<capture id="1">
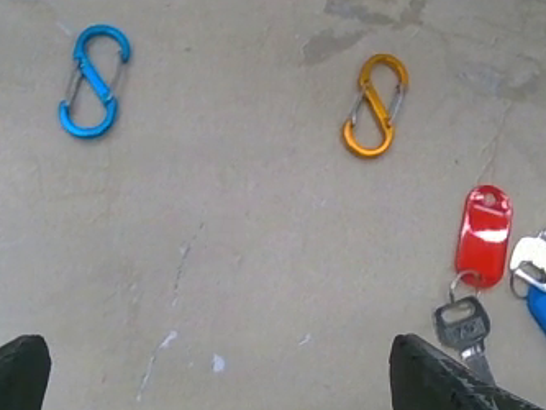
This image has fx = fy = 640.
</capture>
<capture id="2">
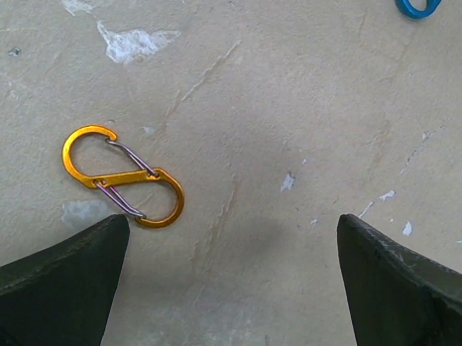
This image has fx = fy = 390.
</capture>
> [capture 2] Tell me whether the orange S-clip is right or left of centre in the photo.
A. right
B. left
B
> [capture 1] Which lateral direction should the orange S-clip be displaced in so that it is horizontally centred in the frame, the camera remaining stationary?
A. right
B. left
B
